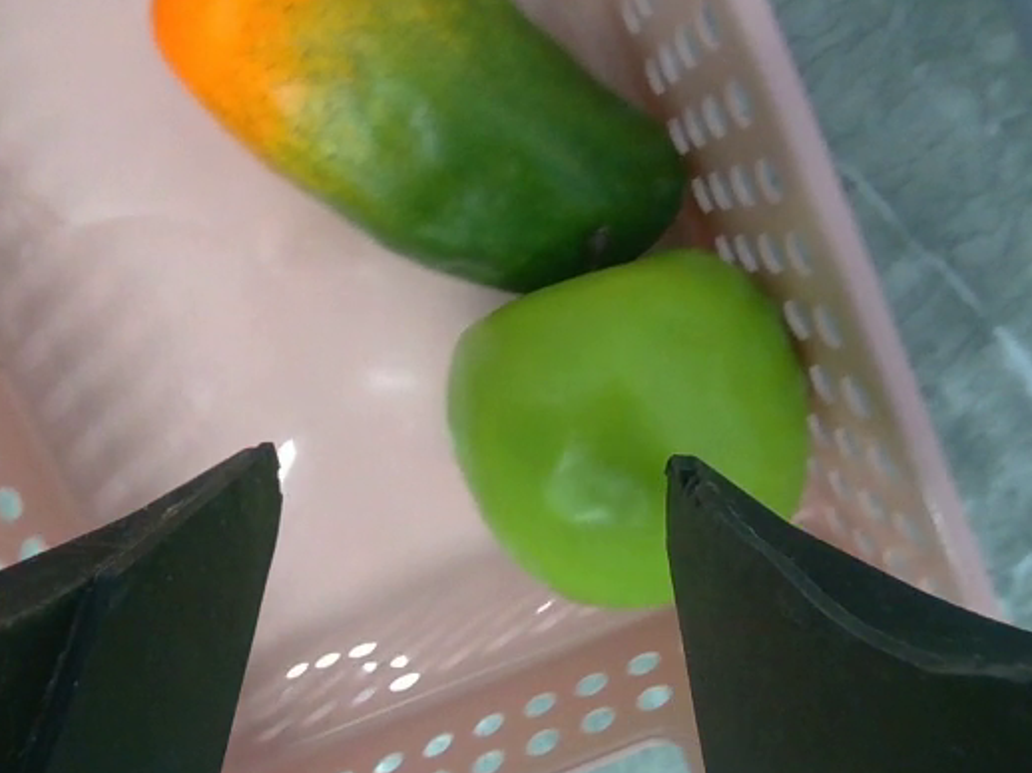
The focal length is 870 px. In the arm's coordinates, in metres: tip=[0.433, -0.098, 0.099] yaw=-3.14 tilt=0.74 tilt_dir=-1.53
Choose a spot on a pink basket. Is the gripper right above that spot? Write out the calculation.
Pink basket: pixel (0, 299)
Going straight down, the gripper lands at: (477, 435)
Offset right in the picture: about -0.135 m
Offset up in the picture: about 0.024 m
Picture right, in the arm's axes = (cos(yaw), sin(yaw)) = (cos(-3.14), sin(-3.14)) = (-1.000, -0.002)
Picture up, in the arm's axes = (-sin(yaw), cos(yaw)) = (0.002, -1.000)
Move = offset right * picture right + offset up * picture up = -0.135 * (-1.000, -0.002) + 0.024 * (0.002, -1.000) = (0.135, -0.024) m
Target = tip + move = (0.433, -0.098) + (0.135, -0.024) = (0.568, -0.122) m
Length of the move = sqrt(0.135^2 + (-0.024)^2) = 0.137 m
Lined up (within 0.02 m)? 0.137 >= 0.02, so no
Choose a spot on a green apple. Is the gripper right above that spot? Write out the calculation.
Green apple: pixel (628, 369)
Going straight down, the gripper lands at: (477, 435)
Offset right in the picture: about 0.029 m
Offset up in the picture: about 0.016 m
Picture right, in the arm's axes = (cos(yaw), sin(yaw)) = (cos(-3.14), sin(-3.14)) = (-1.000, -0.002)
Picture up, in the arm's axes = (-sin(yaw), cos(yaw)) = (0.002, -1.000)
Move = offset right * picture right + offset up * picture up = 0.029 * (-1.000, -0.002) + 0.016 * (0.002, -1.000) = (-0.029, -0.016) m
Target = tip + move = (0.433, -0.098) + (-0.029, -0.016) = (0.404, -0.114) m
Length of the move = sqrt((-0.029)^2 + (-0.016)^2) = 0.033 m
Lined up (within 0.02 m)? 0.033 >= 0.02, so no
